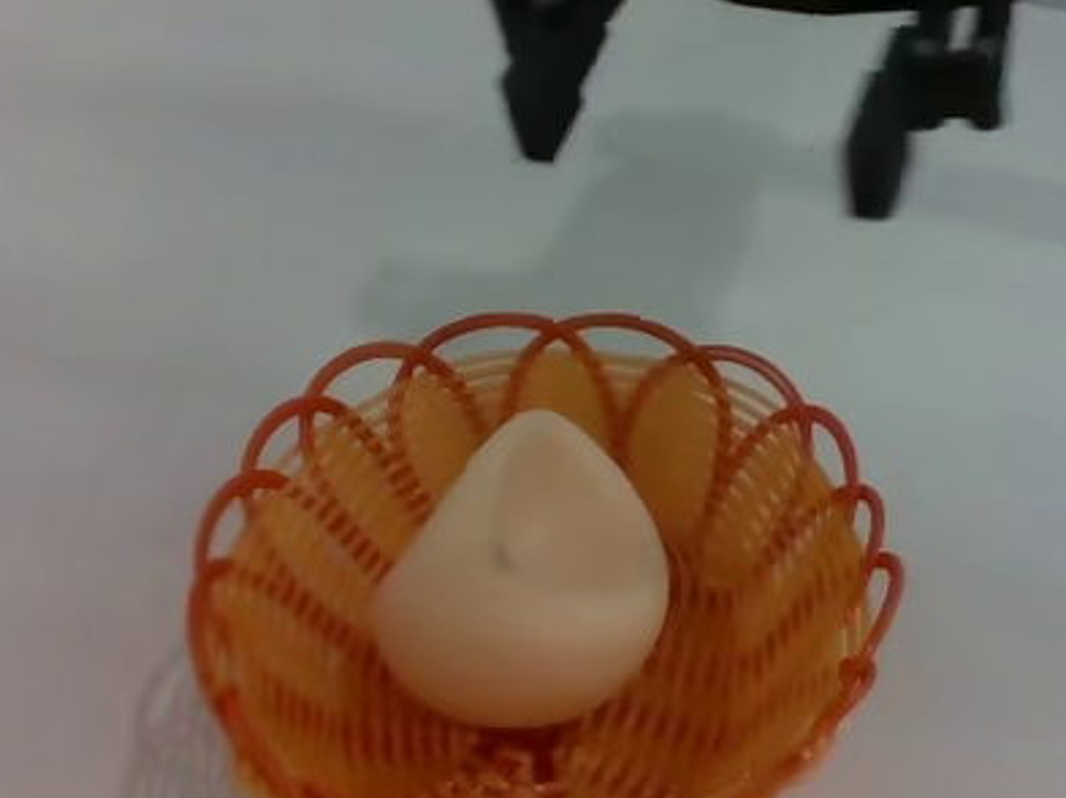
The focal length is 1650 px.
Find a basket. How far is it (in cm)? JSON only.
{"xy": [731, 476], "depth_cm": 39.4}
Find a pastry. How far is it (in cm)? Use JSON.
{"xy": [527, 574], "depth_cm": 31.3}
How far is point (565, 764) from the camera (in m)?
0.317
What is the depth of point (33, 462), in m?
0.417
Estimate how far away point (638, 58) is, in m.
0.734
